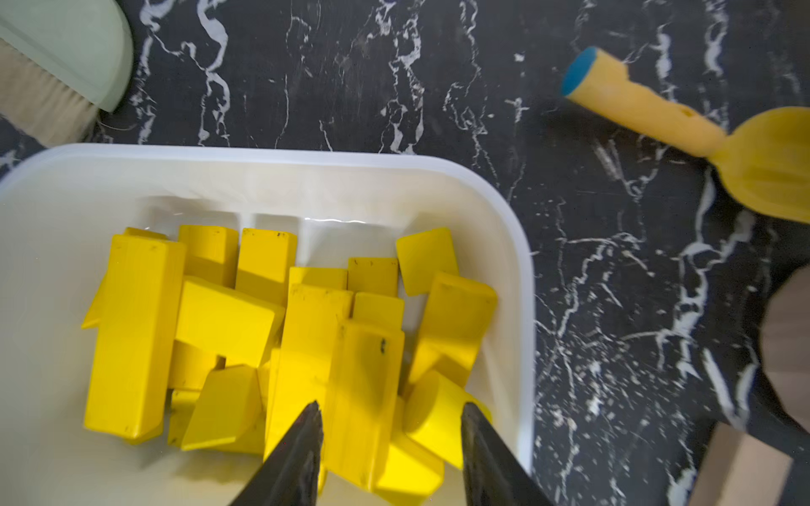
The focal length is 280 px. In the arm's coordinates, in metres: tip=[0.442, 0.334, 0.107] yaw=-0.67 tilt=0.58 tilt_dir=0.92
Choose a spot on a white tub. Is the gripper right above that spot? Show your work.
White tub: pixel (350, 201)
Where the gripper would land: (395, 389)
Gap right in the image ≈ -0.027 m
Gap up in the image ≈ 0.087 m
Image right, in the arm's axes = (cos(yaw), sin(yaw)) = (cos(-0.67), sin(-0.67)) = (0.784, -0.621)
Image up, in the arm's axes = (-sin(yaw), cos(yaw)) = (0.621, 0.784)
Move = gap right · image right + gap up · image up = -0.027 · (0.784, -0.621) + 0.087 · (0.621, 0.784) = (0.033, 0.085) m
Goal = tip + move = (0.442, 0.334) + (0.033, 0.085) = (0.475, 0.419) m
Distance to move = √(0.033² + 0.085²) = 0.091 m
Lined up (within 0.02 m)? 0.091 ≥ 0.02, so no
